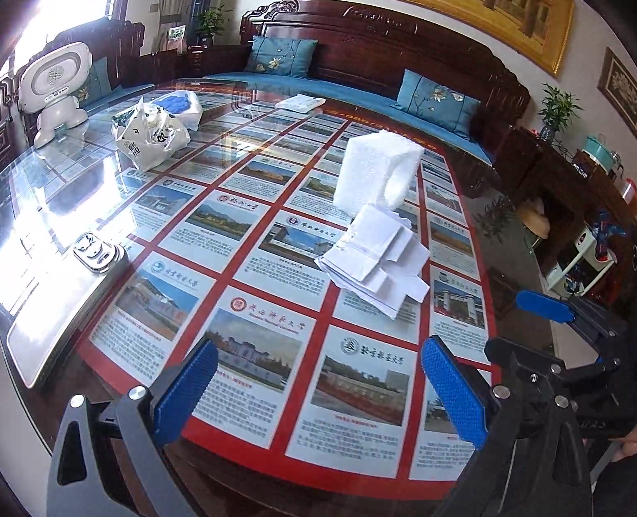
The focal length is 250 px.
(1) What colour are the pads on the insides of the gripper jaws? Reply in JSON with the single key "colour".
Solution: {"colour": "blue"}
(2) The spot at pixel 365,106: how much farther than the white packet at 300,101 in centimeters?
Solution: Around 54.6 cm
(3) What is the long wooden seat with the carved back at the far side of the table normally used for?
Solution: It is used for people to sit on.
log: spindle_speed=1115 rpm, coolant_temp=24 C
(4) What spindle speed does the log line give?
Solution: 1115 rpm
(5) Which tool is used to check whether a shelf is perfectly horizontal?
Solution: A spirit level
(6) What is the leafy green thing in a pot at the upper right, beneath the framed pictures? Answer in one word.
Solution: Plant
